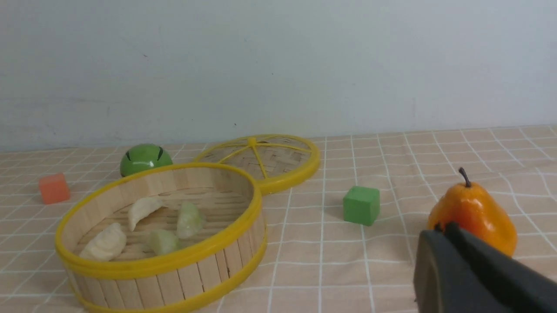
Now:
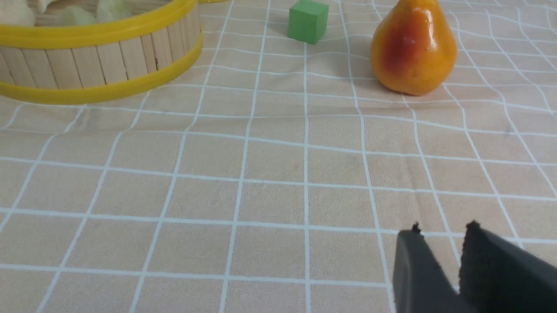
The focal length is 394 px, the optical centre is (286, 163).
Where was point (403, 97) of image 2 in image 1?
hidden
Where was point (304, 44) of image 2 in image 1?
[361, 226]
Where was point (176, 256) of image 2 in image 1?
out of view
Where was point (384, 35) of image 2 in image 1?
[438, 224]
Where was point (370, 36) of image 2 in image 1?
[425, 214]
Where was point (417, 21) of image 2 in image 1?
[468, 211]
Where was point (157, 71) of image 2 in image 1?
[229, 278]
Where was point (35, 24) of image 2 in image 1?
[125, 244]
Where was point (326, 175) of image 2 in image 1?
out of view
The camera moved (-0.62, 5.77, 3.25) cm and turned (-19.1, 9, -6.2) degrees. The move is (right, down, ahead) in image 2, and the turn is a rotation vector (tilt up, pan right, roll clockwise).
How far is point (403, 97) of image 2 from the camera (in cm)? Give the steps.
In image 1: hidden, so can't triangulate
Depth by eye ≈ 38.6 cm
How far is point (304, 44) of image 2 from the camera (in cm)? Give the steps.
In image 1: (361, 226)
Lens distortion: small
With the camera's turn undone = (361, 226) rotated by (19.1, -9, 6.2) degrees = (298, 98)
Disparity in y = 98 − 44 = 54 px
Pixels from centre = 98 − 163 = -65 px
Depth = (focal length × move down − pixels from centre × move ahead) ÷ disparity = (394 × 5.77 − (-65) × 3.25) ÷ 54 = (2273.38 − (-211.25)) ÷ 54 = 2484.63 ÷ 54 = 46.0 cm
